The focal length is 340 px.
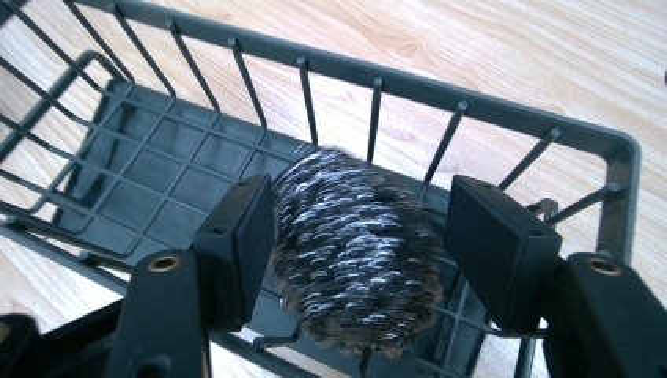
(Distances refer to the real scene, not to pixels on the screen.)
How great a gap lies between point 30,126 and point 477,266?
0.661 feet

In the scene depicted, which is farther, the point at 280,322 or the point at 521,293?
the point at 280,322

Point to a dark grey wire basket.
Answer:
[472, 98]

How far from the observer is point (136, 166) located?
181mm

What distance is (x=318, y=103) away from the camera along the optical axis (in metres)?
0.230

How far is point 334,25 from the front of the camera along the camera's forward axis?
0.258m

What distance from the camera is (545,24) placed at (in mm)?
248

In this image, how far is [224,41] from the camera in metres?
0.123

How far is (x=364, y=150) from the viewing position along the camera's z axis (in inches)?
8.41

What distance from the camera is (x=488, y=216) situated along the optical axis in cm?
8.2

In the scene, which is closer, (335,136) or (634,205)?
(634,205)

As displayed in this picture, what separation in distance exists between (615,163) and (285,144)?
13.2 centimetres

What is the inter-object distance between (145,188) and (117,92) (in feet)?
0.208

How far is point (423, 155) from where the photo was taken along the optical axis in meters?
0.212

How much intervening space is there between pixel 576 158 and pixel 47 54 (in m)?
0.381

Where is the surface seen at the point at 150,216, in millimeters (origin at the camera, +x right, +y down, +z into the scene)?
(-94, 14, 175)

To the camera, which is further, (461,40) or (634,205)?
(461,40)

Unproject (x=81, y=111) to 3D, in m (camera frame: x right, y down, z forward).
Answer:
(-0.179, -0.055, 0.241)
